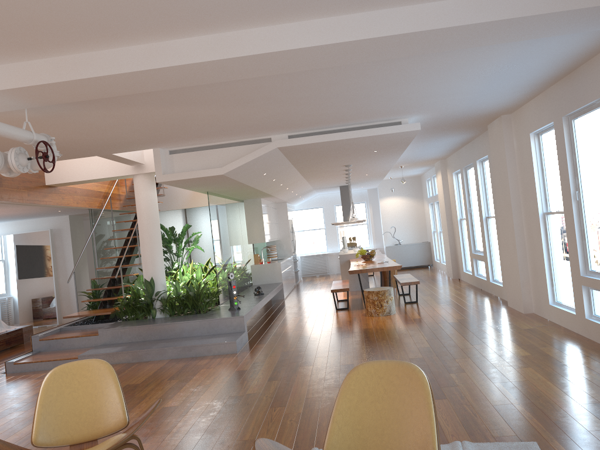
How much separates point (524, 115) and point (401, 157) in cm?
401

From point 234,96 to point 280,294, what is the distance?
7.26m

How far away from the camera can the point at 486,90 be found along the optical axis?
5.51 m

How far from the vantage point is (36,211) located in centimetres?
967

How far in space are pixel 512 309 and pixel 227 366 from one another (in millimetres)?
4193

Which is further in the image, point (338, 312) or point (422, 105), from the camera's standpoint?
point (338, 312)

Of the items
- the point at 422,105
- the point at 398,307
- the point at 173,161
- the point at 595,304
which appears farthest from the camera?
the point at 398,307

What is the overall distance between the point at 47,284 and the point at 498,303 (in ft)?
30.0

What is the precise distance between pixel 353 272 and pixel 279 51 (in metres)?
5.62

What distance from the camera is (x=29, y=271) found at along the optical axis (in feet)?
37.2

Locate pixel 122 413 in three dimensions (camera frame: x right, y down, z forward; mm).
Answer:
(-1113, 1187, 3263)

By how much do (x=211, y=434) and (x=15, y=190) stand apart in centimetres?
518

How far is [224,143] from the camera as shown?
6776 millimetres

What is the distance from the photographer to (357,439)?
2.47m

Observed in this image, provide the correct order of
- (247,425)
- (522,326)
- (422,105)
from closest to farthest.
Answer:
1. (247,425)
2. (422,105)
3. (522,326)

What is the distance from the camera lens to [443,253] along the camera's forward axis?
13.7 meters

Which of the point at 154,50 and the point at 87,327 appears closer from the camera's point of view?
the point at 154,50

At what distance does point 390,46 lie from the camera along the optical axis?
3.56 metres

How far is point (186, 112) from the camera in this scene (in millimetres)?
5050

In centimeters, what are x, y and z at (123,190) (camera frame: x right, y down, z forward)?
(-368, -72, 1087)

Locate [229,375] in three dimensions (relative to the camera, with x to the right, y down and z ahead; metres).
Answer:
(-0.75, 1.59, 5.48)

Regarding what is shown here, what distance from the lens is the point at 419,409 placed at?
240cm

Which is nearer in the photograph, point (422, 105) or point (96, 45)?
point (96, 45)
